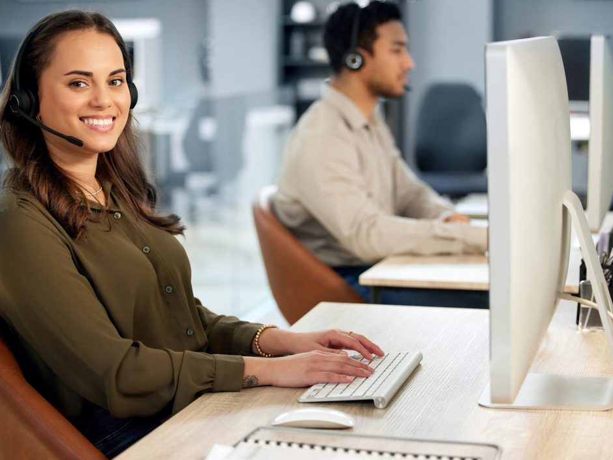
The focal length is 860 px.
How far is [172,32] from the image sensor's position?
918 cm

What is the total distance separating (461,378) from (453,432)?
23 cm

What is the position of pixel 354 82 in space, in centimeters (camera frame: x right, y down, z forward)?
(16, -48, 282)

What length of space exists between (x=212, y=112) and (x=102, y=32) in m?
2.32

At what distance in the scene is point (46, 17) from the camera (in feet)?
4.79

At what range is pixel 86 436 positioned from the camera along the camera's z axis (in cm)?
136

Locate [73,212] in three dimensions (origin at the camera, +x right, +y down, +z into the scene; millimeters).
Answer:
(-377, -29, 1385)

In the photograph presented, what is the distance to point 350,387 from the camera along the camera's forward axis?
1222 mm

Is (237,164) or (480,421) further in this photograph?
(237,164)

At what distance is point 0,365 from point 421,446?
64 centimetres

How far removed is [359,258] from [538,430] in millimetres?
1604

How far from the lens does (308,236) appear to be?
2756 mm

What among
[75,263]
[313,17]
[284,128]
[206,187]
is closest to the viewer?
[75,263]

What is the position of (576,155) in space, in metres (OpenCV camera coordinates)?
(2.05, -0.56, 6.53)

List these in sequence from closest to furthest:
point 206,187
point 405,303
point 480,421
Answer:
point 480,421, point 405,303, point 206,187

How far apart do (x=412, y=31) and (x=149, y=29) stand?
327 centimetres

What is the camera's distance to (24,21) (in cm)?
853

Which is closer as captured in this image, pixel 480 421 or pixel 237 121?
pixel 480 421

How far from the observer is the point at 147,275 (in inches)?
58.0

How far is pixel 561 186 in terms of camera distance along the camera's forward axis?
1.13 m

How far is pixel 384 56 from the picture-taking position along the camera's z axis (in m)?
2.83

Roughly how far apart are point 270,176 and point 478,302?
2.18 meters

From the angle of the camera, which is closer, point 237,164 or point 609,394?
point 609,394
